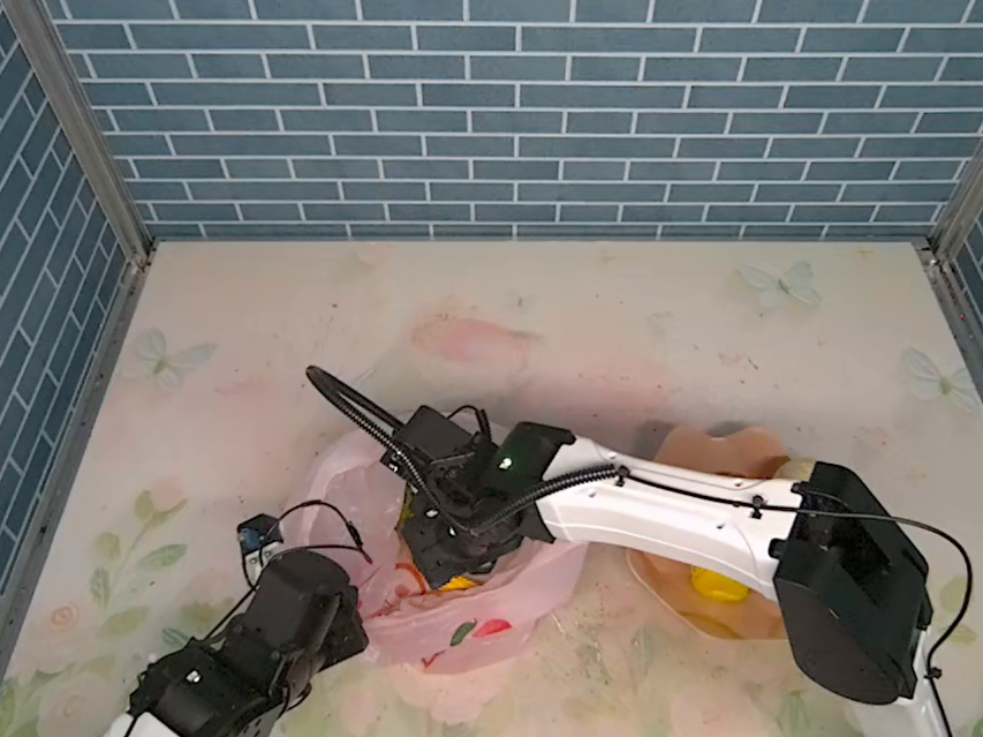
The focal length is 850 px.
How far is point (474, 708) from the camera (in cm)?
82.9
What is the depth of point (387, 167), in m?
1.175
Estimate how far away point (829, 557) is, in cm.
56.5
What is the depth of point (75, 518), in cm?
96.7
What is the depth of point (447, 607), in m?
0.809
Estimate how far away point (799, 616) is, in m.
0.490
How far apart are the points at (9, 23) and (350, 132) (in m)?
0.401
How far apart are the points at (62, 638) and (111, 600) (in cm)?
5.6
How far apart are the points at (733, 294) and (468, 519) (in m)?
0.671
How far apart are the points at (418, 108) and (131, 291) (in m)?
0.512
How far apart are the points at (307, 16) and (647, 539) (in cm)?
73.6
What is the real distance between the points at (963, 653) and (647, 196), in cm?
67.7
